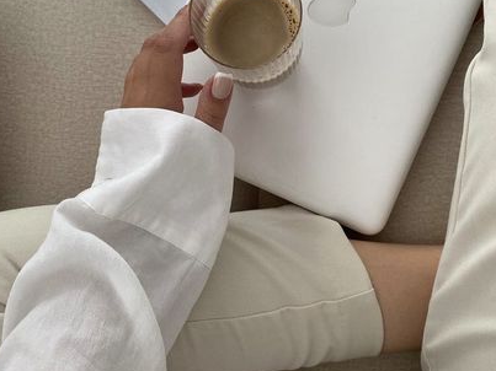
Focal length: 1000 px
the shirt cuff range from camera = 0.73 m
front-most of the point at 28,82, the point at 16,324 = the point at 16,324
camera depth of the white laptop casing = 0.79 m
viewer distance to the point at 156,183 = 0.73 m
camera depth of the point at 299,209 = 0.81 m
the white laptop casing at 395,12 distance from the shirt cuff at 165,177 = 0.22 m
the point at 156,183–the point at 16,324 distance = 0.14 m
